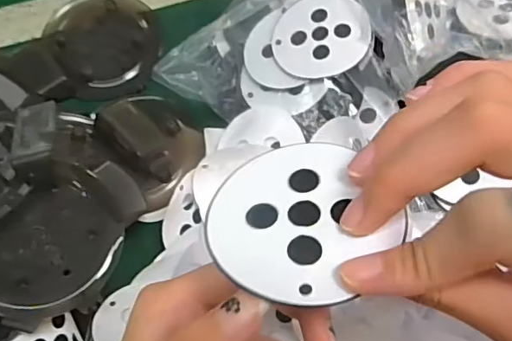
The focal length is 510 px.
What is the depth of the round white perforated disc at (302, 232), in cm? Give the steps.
Endpoints: (203, 225), (406, 225)
Physical size ≈ 6.5 cm
Apparent size = 406 - 203 = 203 px
Depth = focal length * physical size / apparent size = 510 * 6.5 / 203 = 16.3 cm
